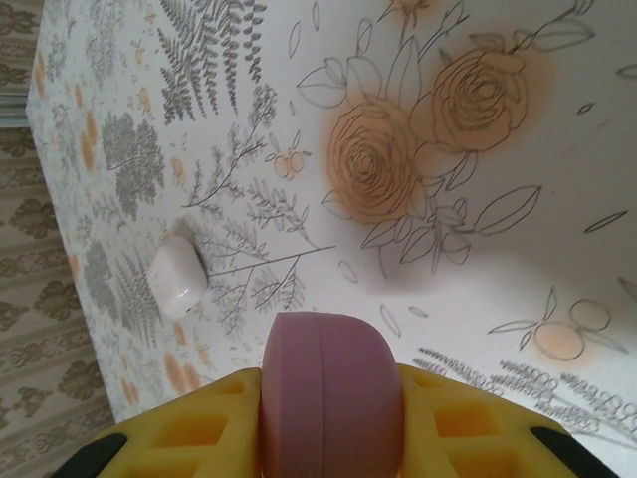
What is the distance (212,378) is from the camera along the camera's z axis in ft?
0.921

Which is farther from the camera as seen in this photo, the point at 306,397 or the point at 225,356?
the point at 225,356

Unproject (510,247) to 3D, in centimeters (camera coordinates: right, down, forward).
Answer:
(5.1, 0.2, 10.6)

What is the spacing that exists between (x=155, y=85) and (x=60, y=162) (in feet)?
1.125

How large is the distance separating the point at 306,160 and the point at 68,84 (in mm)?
361

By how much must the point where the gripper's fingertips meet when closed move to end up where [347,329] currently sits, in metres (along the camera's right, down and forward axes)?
(0.004, -0.017, -0.012)

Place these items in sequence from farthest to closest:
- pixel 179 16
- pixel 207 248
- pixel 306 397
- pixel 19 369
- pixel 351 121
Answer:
pixel 19 369 → pixel 207 248 → pixel 179 16 → pixel 351 121 → pixel 306 397

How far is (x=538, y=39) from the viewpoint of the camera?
0.090 metres

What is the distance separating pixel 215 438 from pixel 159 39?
0.230m

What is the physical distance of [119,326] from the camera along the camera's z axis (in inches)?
17.67

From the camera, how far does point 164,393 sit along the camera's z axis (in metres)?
0.379

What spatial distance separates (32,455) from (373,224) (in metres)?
0.744

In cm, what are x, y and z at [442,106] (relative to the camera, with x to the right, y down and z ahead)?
(3.5, -3.8, 11.1)

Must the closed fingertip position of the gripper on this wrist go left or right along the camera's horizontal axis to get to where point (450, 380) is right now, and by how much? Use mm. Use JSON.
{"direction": "right", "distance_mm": 26}

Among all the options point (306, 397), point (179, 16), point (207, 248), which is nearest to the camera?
point (306, 397)

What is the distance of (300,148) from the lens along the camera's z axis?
15.8cm

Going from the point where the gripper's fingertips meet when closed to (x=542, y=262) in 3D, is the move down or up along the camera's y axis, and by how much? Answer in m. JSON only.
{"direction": "up", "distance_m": 0.029}

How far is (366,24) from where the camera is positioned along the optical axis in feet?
0.403

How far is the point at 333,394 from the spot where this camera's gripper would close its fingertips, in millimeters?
25

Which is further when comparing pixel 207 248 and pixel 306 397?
pixel 207 248

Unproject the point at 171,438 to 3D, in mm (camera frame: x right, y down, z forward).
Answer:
(-26, 35, 67)

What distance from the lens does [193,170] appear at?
230 millimetres

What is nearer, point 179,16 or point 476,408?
point 476,408

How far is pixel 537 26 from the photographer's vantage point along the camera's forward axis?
0.090 metres

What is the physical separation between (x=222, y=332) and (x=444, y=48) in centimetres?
20.7

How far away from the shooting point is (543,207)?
97 millimetres

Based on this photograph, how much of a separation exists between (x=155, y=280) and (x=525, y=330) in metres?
0.223
